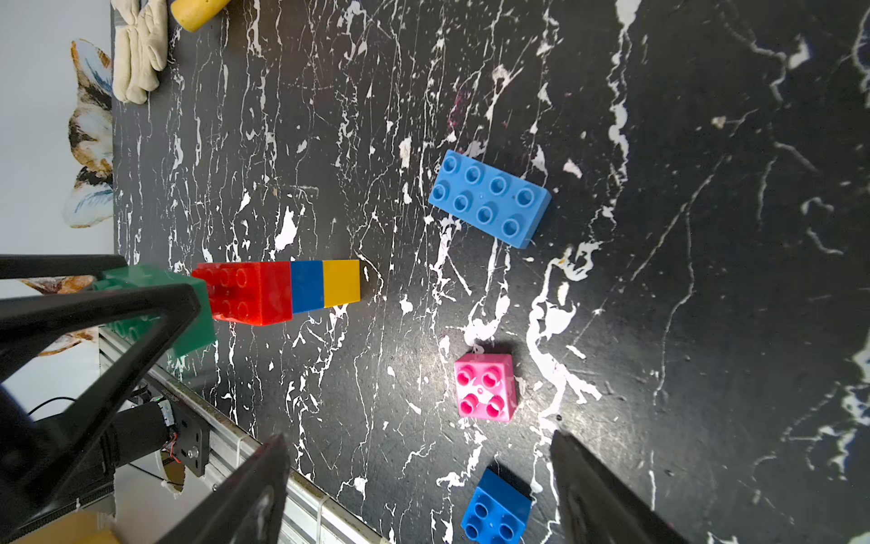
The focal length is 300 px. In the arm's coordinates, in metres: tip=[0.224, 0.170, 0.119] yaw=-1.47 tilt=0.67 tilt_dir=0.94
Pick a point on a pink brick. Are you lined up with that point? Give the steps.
Pink brick: at (481, 372)
Going straight down, the gripper lands at: (505, 365)
Error right in the picture ≈ -0.013 m
Error up in the picture ≈ -0.005 m
Picture right, in the arm's axes = (cos(yaw), sin(yaw)) = (cos(-1.47), sin(-1.47)) = (0.101, -0.995)
Picture up, in the arm's axes = (-sin(yaw), cos(yaw)) = (0.995, 0.101)
Move = error right × picture right + error up × picture up = -0.013 × (0.101, -0.995) + (-0.005) × (0.995, 0.101) = (-0.006, 0.012) m
Target = tip + move = (0.224, 0.170) + (-0.006, 0.012) = (0.218, 0.182) m
Distance to move = √((-0.006)² + 0.012²) = 0.013 m
Lined up (within 0.02 m)? 0.013 < 0.02, so yes
